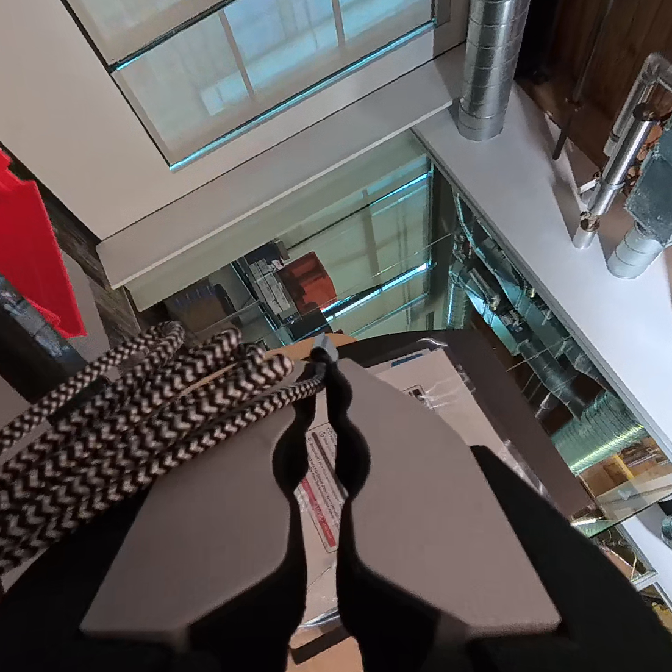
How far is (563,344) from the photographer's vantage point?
3737mm

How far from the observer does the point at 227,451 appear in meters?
0.092

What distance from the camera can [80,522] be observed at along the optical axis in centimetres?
7.1

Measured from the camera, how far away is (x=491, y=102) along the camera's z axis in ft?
10.887

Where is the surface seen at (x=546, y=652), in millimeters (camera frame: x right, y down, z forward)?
(26, 40, 57)

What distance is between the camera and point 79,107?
287.9 centimetres

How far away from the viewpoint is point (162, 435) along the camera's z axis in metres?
0.080

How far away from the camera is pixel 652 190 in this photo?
2.425 m

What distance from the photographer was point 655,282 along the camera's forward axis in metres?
2.926

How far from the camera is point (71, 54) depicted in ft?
8.757
